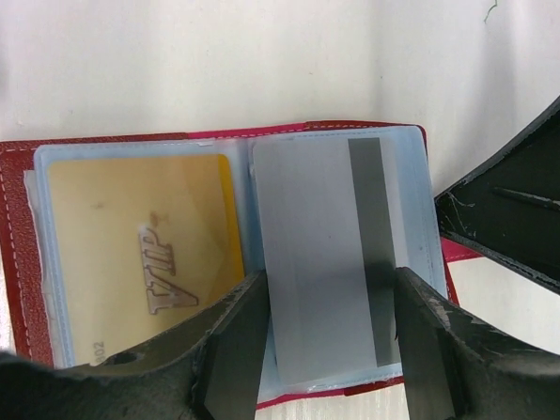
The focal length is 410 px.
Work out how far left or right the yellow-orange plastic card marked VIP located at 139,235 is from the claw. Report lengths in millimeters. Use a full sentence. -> The left/right gap between the gripper fingers and the yellow-orange plastic card marked VIP located at 139,235 measures 61 mm to the left.
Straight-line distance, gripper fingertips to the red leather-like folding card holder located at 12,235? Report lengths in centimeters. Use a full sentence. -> The red leather-like folding card holder located at 12,235 lies roughly 10.2 cm from the fingertips.
